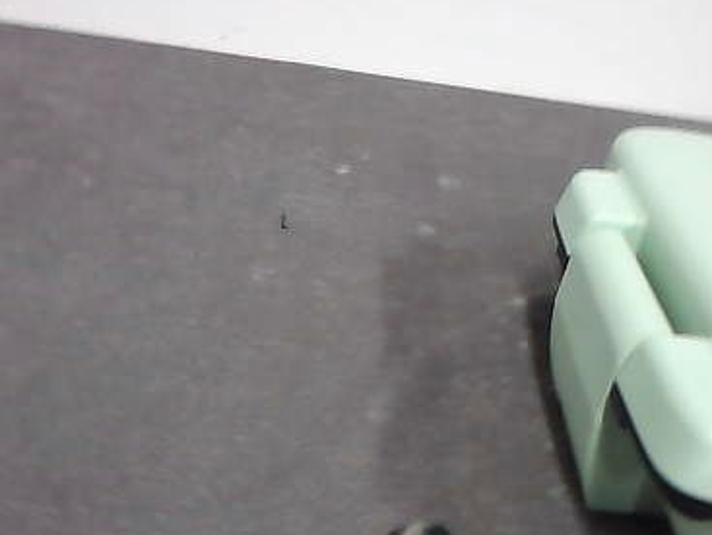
Q: Of the surface at [573, 466] and the surface at [274, 2], which has the smaller depth?
A: surface at [573, 466]
Q: Of the surface at [231, 417] and the surface at [175, 10], which has the smaller depth?
A: surface at [231, 417]
Q: Of the surface at [99, 307] and the surface at [536, 68], which has the smaller depth?
A: surface at [99, 307]
Q: Camera-to-surface at [590, 437] range, in mm? Roughly is fine. Number only.
A: 286
Q: Distance of the surface at [99, 307] relative to the surface at [590, 437], in mm? Roughly is fine. Number only.
A: 206
